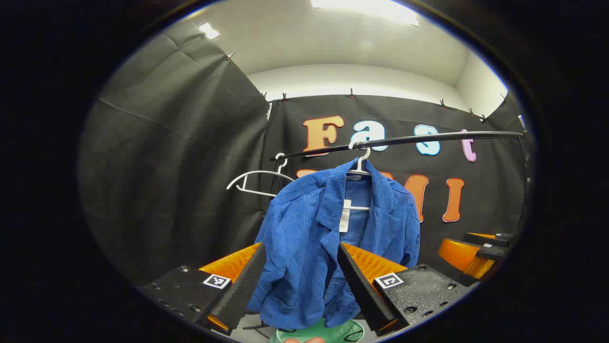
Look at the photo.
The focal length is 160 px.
Comparing how far the spot at column 356, row 131 and the black rail at column 404, row 140 are from the camera, the nearer is the black rail at column 404, row 140.
Comparing the spot at column 429, row 163 with the spot at column 321, row 284, the object at greater depth is the spot at column 429, row 163.
Between the spot at column 256, row 98 and the spot at column 425, row 120, the lens is nearest to the spot at column 425, row 120.
Out of the spot at column 424, row 150 and the spot at column 403, row 204, the one further from the camera is the spot at column 424, row 150.
The straight-line distance between the spot at column 256, row 98 and the black rail at column 404, row 140 is 108.1cm.
